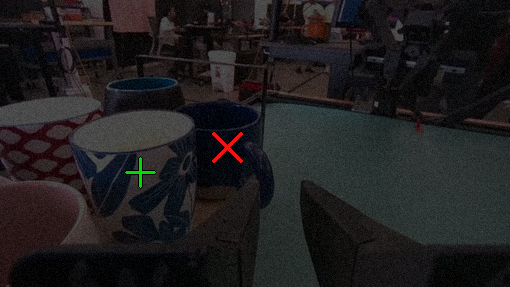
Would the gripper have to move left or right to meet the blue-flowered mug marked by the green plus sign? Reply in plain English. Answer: Left, no doubt.
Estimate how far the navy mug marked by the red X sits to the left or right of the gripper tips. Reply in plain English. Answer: I'd say 4.1 centimetres to the left.
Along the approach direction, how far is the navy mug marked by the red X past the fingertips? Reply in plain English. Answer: 15.0 centimetres forward.
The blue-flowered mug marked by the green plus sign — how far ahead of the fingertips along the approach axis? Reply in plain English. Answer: About 5.3 centimetres along the axis.
